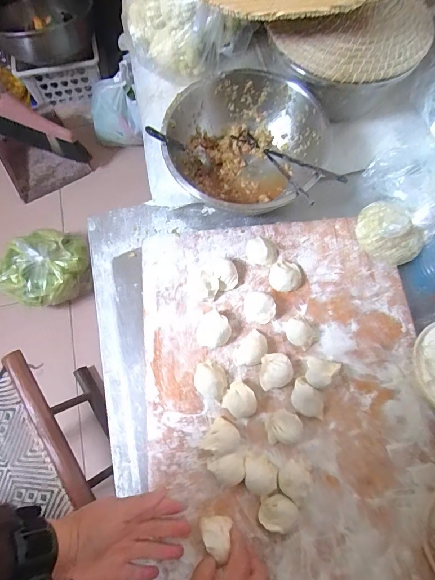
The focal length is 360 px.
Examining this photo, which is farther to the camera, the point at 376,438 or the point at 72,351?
the point at 72,351

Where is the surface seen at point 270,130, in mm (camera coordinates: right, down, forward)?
(93, -281, 625)

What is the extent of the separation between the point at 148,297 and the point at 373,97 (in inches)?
19.45

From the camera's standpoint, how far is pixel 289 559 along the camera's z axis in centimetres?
42.3

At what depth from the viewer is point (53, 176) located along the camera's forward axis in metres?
1.150

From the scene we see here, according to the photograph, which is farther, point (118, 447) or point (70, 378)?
point (70, 378)

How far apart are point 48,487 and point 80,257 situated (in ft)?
1.798

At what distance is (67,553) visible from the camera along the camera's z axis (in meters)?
0.321

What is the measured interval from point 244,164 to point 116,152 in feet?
2.324

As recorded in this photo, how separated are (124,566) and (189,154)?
1.884 feet

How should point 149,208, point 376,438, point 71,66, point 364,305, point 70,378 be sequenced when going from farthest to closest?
point 71,66, point 70,378, point 149,208, point 364,305, point 376,438

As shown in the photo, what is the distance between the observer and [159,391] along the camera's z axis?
0.484 m

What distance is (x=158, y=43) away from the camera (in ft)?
2.157

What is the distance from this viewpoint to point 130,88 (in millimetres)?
1051

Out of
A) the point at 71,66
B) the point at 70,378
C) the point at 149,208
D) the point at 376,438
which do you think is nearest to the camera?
the point at 376,438

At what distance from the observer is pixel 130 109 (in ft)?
3.365

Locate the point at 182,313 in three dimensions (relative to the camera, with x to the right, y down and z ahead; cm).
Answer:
(-5.1, 3.4, 51.9)

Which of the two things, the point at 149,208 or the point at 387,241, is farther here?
the point at 149,208

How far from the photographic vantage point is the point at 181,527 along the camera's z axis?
419mm

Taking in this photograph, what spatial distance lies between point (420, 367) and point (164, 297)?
35.9 centimetres

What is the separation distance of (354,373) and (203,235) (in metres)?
0.302

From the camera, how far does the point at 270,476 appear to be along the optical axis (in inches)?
17.12

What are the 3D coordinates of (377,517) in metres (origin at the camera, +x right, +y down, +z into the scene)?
(0.195, 0.278, 0.433)
